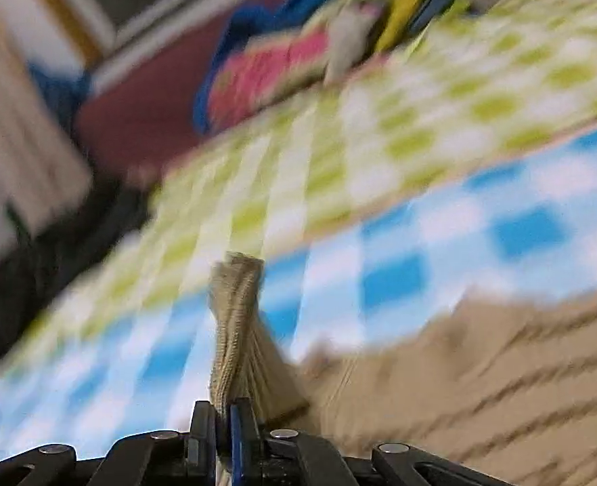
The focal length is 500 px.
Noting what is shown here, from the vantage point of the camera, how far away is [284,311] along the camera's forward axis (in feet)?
1.41

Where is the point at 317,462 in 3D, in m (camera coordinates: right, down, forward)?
(0.004, 0.038, 0.083)

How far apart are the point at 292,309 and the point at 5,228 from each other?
2315 millimetres

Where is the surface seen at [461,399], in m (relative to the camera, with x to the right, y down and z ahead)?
(0.089, 0.081, 0.252)

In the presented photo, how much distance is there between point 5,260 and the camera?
807 millimetres

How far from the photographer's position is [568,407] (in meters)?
0.21

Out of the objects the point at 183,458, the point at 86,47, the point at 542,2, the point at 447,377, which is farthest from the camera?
the point at 86,47

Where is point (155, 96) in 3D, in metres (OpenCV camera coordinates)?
(-0.600, -0.642, 2.062)

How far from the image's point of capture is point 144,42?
6.882 ft

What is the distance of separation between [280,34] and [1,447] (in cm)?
159.9

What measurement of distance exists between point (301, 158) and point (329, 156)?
7.7 centimetres

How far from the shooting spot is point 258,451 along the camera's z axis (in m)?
0.09

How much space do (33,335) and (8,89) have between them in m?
1.77

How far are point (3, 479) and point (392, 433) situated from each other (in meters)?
0.23

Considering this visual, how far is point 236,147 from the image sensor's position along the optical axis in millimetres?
1074

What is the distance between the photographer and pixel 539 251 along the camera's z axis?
0.33m

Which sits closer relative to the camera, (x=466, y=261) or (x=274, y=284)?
(x=466, y=261)

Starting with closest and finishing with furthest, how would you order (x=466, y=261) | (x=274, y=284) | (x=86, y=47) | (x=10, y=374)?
(x=466, y=261) → (x=274, y=284) → (x=10, y=374) → (x=86, y=47)

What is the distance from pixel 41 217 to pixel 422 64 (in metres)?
1.94

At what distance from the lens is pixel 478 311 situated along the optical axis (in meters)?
0.29

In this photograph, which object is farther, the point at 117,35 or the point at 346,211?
the point at 117,35

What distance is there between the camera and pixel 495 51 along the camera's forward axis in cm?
71.4

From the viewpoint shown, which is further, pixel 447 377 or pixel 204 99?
pixel 204 99
